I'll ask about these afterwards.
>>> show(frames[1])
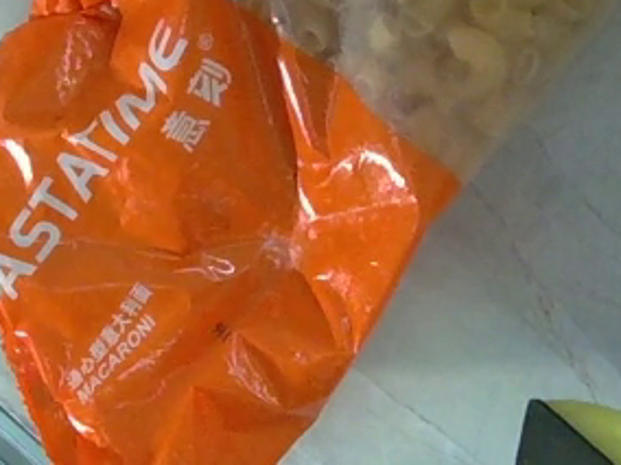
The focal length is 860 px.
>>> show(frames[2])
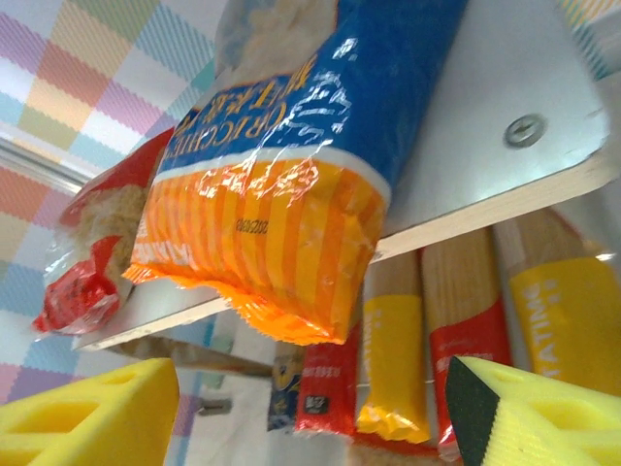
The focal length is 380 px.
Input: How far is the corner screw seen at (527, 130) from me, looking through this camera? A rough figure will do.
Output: ~119 mm.
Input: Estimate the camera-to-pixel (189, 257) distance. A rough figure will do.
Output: ~163 mm.
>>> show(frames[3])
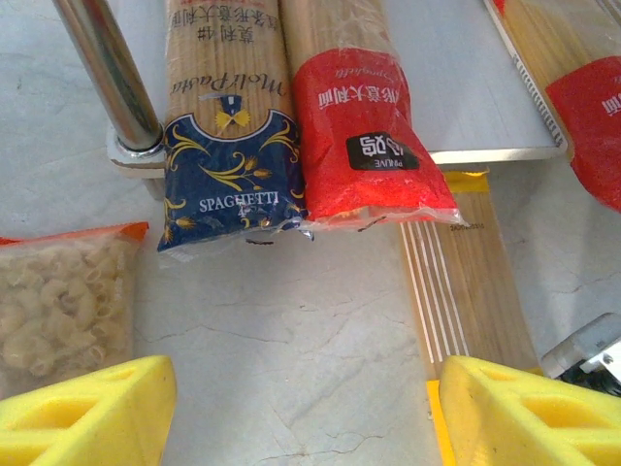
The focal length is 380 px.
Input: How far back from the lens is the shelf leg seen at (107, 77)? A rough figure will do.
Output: ~172 mm.
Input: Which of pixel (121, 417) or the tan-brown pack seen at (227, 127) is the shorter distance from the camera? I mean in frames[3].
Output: Pixel (121, 417).
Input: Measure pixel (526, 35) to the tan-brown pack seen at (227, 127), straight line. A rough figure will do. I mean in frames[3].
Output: ~244 mm.
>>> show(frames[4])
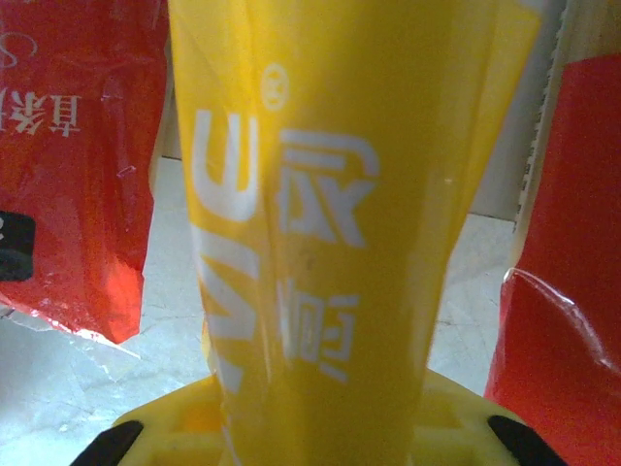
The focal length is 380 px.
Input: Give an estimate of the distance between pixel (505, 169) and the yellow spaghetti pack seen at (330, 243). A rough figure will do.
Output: ~145 mm.
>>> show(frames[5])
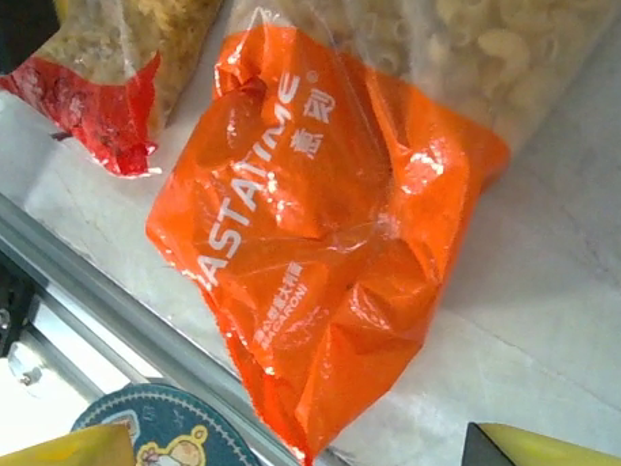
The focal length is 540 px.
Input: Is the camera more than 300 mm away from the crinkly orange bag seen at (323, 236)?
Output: No.
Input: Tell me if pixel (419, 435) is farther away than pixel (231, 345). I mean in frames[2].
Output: No.
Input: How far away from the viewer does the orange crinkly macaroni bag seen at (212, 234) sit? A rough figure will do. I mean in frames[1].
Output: ~262 mm.
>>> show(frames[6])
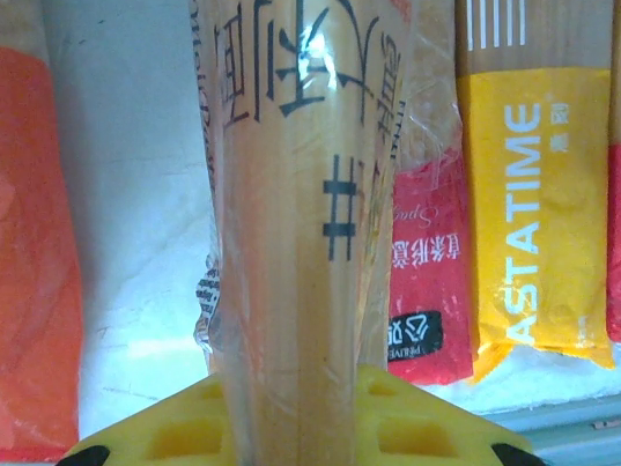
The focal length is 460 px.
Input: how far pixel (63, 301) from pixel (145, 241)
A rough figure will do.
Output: ~45 mm.
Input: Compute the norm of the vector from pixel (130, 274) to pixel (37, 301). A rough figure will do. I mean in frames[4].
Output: ~26 mm.
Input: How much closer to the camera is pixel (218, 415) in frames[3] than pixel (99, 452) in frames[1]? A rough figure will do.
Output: 38 mm.
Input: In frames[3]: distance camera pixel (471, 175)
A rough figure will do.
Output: ~299 mm.
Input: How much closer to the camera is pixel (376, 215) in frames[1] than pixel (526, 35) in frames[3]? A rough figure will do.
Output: 53 mm.
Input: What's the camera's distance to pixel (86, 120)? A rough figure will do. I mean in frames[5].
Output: ~311 mm.
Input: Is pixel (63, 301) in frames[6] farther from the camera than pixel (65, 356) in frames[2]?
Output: No.
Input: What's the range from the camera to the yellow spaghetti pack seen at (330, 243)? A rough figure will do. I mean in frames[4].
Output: ~53 mm.
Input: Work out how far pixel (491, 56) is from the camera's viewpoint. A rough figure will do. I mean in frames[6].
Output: ~203 mm.
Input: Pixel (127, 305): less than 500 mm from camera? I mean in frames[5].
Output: Yes.
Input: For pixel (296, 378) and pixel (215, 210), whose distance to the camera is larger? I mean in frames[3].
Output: Pixel (296, 378).
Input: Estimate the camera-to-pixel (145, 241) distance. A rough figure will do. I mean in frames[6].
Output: ~204 mm.
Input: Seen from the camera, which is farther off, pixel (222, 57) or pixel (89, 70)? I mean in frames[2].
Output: Pixel (89, 70).
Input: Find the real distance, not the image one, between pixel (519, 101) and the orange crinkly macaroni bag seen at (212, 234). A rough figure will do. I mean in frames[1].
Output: ~96 mm.
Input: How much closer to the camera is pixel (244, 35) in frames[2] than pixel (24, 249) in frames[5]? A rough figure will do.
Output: 181 mm.
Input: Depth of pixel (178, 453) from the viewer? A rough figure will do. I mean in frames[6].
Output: ~62 mm.
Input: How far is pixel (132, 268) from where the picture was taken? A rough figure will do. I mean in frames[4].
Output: ~120 mm.
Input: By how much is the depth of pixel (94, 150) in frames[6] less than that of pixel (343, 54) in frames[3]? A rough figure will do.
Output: 29 mm.
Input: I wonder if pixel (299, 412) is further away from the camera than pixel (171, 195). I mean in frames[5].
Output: No.
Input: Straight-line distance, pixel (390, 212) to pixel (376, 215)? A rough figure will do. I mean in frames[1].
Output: ~4 mm.
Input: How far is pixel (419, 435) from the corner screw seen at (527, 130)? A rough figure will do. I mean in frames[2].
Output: ~332 mm.
